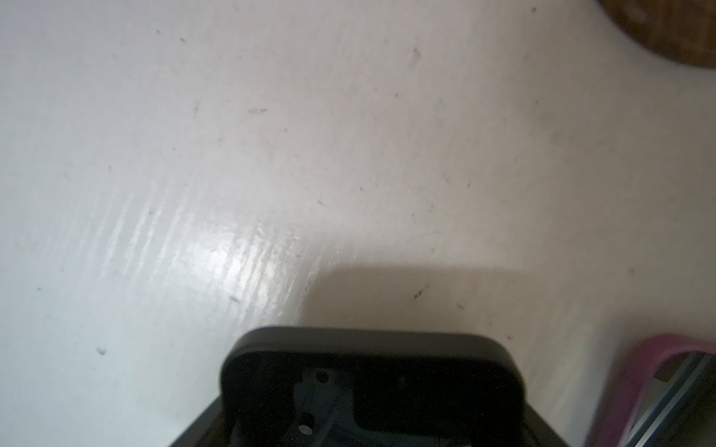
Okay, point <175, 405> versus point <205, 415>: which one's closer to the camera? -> Point <205, 415>
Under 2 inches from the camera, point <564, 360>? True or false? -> False
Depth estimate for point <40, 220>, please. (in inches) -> 3.7 inches
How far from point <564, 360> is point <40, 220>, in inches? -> 6.7 inches
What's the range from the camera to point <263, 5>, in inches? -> 3.2 inches
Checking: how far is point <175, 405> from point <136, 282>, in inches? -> 1.6 inches
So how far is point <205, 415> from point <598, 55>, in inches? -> 5.4 inches
